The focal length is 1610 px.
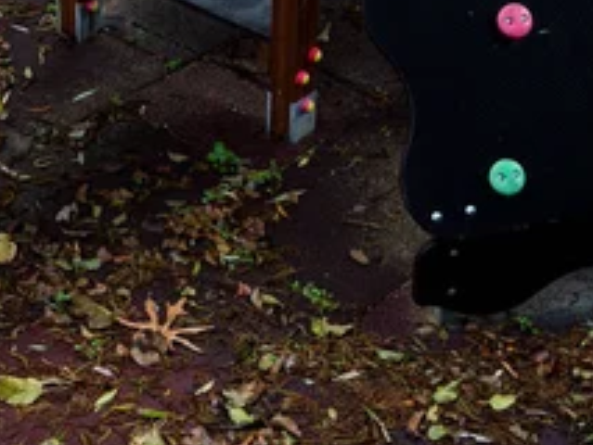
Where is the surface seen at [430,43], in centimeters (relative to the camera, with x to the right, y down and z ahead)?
(32, -43, 392)

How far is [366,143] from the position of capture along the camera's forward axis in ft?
15.8

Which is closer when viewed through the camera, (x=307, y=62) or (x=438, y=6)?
(x=438, y=6)

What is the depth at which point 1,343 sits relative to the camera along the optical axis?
407 centimetres

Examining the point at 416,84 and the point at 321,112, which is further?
the point at 321,112

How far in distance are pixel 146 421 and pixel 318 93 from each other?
4.98 ft

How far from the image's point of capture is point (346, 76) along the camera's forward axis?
511 cm

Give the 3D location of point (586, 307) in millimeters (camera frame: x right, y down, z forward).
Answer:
(730, 212, 4253)

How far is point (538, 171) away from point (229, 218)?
902 millimetres

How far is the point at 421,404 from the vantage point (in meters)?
3.95

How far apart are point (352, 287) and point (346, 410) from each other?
453 millimetres

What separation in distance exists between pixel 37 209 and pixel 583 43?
1.56m

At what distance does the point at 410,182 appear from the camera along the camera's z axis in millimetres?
3907

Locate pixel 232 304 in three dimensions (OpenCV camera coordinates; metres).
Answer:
(-0.17, 0.21, 4.21)

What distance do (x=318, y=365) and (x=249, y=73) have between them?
1.39m

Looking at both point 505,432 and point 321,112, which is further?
point 321,112

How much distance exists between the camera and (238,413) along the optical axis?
3.89 metres

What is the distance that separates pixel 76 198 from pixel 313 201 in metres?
0.67

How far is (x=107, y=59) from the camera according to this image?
5.18 metres

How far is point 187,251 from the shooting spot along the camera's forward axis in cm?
437

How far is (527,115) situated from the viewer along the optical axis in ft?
13.2
